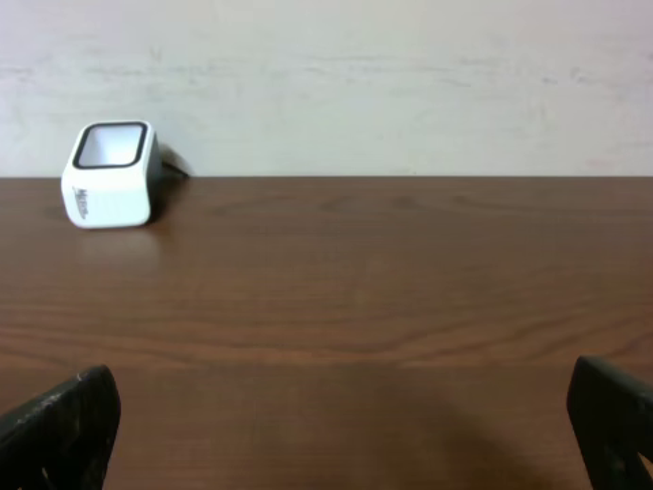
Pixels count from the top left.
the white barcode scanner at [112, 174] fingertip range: 44.7 cm.
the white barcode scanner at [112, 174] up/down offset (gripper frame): Down: 5.5 cm.
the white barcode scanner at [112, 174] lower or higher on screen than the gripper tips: Higher.
